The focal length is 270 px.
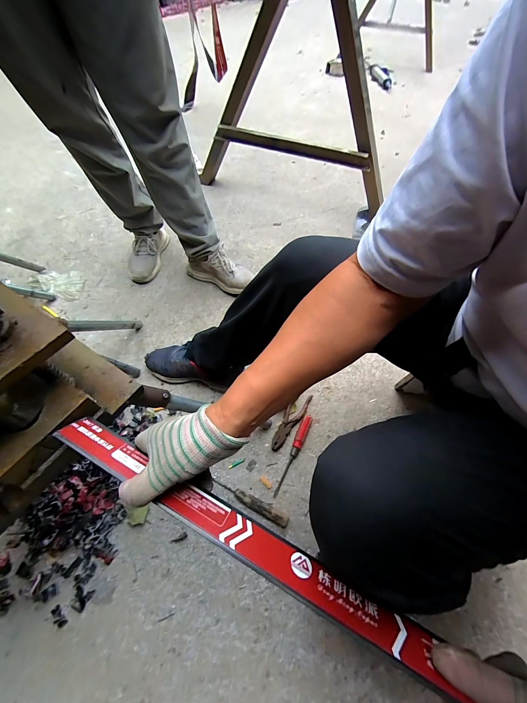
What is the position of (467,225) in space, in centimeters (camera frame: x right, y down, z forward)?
(14.6, -9.0, 19.3)

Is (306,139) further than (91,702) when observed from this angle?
Yes

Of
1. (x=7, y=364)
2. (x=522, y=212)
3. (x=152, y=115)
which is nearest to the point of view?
(x=522, y=212)

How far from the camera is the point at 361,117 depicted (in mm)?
868

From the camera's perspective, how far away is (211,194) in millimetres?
1251

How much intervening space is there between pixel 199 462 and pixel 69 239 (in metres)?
1.218

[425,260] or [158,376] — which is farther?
[158,376]

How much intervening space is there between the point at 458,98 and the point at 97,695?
0.885 meters

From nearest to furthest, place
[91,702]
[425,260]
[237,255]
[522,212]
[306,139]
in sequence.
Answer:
1. [522,212]
2. [425,260]
3. [91,702]
4. [237,255]
5. [306,139]

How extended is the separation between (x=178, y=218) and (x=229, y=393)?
2.306ft

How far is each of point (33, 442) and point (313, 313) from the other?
0.336 meters

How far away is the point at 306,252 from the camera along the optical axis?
354 mm

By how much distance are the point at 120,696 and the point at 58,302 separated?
3.197 ft

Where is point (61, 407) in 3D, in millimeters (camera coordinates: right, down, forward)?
(-237, 66, 315)

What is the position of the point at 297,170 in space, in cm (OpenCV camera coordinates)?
(17.3, -92.8, 138.0)

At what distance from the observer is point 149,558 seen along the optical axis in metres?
0.550

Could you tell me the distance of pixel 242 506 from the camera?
0.597 m

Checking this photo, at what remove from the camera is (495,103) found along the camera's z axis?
0.509 feet

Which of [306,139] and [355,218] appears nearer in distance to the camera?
[355,218]

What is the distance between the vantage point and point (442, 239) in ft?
0.687

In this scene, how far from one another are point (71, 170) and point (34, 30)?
1.048m

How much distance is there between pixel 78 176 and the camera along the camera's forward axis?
1.319m

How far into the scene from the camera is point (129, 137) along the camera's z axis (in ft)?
2.126
